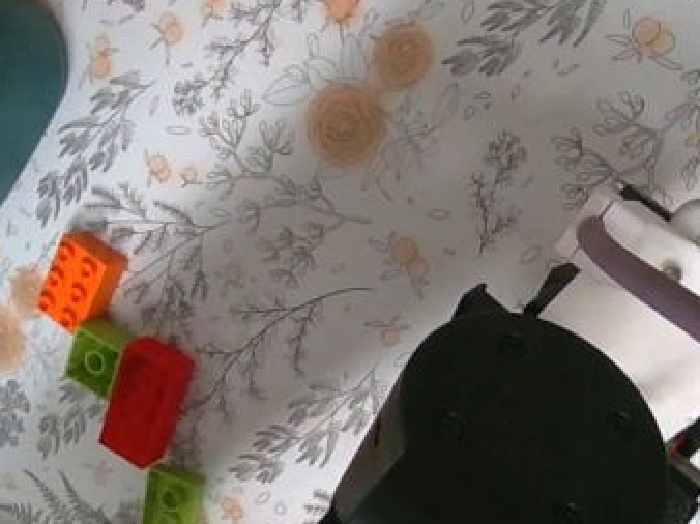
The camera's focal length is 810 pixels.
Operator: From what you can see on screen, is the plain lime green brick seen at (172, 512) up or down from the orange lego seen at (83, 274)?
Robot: down
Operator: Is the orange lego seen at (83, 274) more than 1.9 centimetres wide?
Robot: yes
